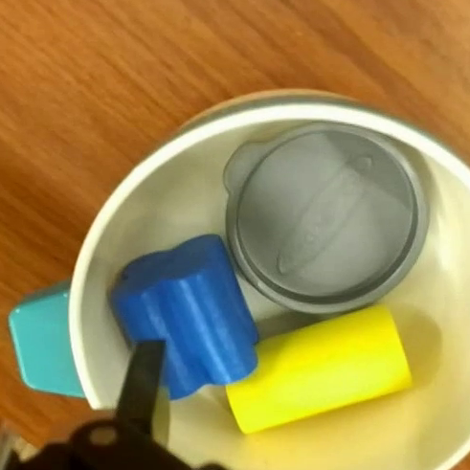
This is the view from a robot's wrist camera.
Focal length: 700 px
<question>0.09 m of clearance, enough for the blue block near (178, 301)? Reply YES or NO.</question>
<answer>YES</answer>
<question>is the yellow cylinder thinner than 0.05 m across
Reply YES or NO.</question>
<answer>YES</answer>
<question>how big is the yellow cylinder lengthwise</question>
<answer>0.060 m</answer>
